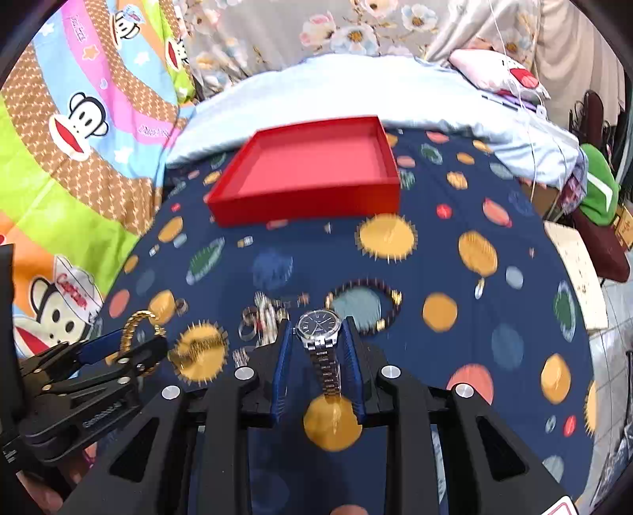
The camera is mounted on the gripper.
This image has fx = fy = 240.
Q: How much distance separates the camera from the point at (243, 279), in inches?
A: About 10.5 in from the camera.
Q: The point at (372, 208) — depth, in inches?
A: Roughly 11.0 in from the viewpoint.
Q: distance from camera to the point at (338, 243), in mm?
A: About 274 mm from the camera.
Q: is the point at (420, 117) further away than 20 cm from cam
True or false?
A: True.
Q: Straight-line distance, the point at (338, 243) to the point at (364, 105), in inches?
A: roughly 15.9 in
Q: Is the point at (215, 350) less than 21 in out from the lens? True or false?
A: True.
